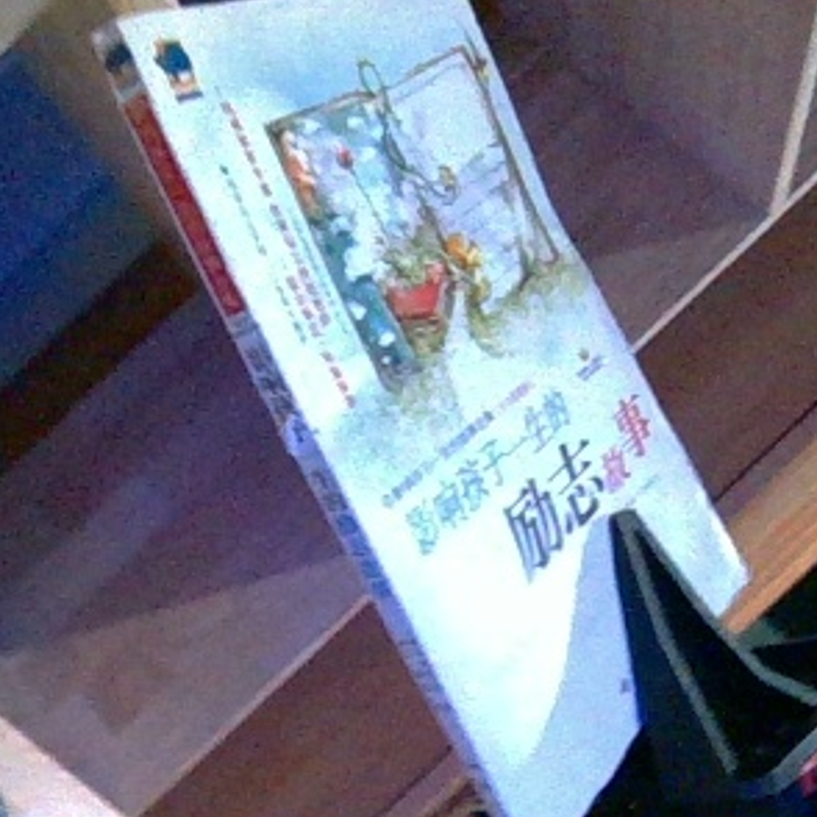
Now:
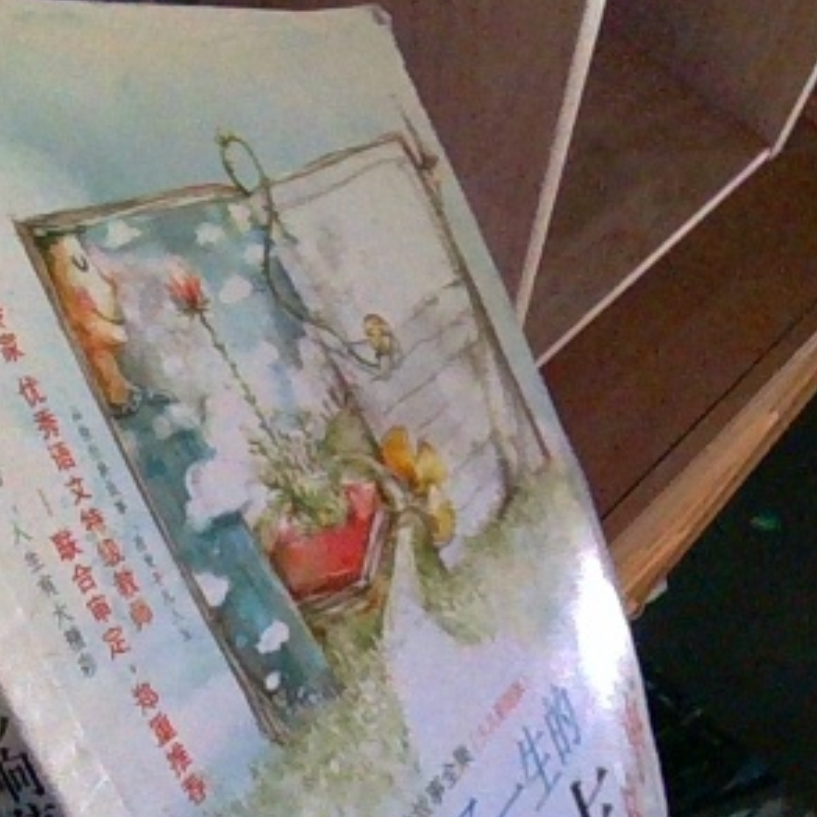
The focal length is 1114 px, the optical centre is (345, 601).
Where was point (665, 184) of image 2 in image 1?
out of view
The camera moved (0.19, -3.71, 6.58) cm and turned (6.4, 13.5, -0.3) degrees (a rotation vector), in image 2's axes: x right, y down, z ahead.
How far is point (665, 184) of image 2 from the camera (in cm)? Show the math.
In image 1: out of view, so can't triangulate
Estimated depth ≈ 87.8 cm
